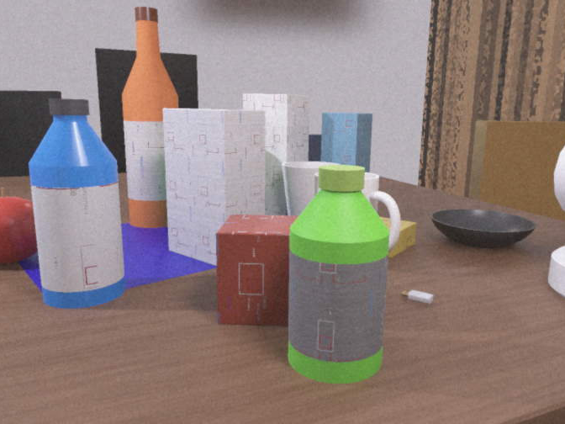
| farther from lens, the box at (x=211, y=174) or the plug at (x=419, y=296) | the box |
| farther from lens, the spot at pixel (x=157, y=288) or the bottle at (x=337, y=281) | the spot at pixel (x=157, y=288) |
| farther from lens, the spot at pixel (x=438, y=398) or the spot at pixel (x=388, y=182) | the spot at pixel (x=388, y=182) |
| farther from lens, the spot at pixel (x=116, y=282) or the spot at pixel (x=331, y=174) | the spot at pixel (x=116, y=282) |
